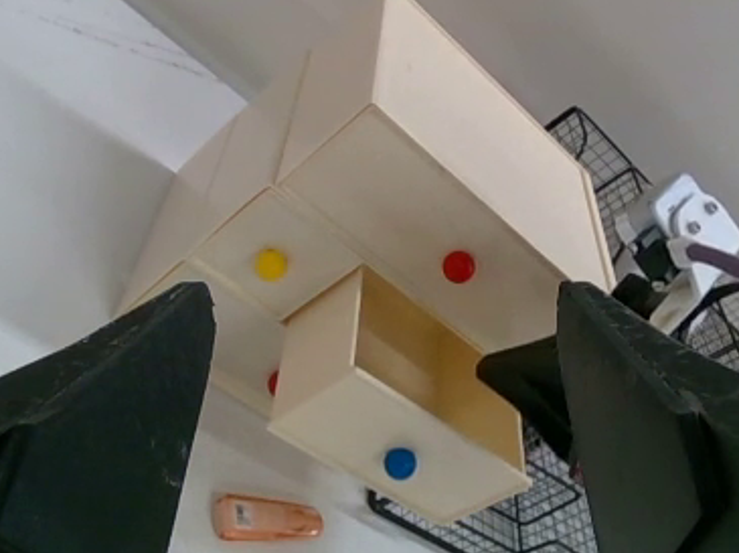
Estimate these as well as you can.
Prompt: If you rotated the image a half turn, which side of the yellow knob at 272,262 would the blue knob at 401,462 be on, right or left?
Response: left

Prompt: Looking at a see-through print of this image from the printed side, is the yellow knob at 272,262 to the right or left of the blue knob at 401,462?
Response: left

